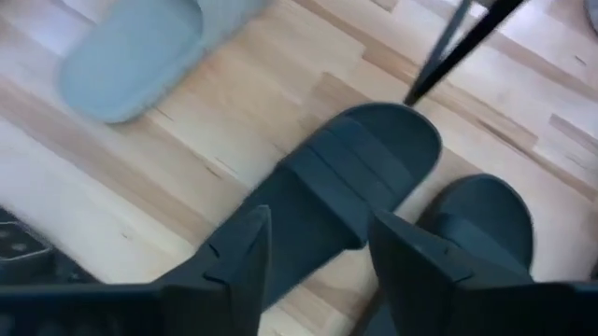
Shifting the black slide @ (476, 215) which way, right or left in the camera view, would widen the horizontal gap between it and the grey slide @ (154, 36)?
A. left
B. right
B
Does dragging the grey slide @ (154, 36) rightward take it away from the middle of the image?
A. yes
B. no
B
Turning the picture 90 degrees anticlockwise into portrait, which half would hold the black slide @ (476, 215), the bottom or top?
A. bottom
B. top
B
